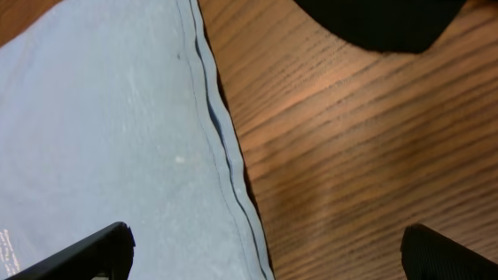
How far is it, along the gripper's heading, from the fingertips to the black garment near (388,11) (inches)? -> 3.2 inches.
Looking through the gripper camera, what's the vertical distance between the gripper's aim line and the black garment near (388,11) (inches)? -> 2.6 inches up in the tool frame.
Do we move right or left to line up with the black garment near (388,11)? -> I'm going with right.
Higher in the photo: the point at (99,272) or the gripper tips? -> In the photo, the gripper tips appear higher than the point at (99,272).
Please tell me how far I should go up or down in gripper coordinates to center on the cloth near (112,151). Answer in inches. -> Move the gripper 1.3 inches down.
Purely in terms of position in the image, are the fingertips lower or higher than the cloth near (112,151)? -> The fingertips are lower in the image.
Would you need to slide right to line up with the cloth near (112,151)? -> No.
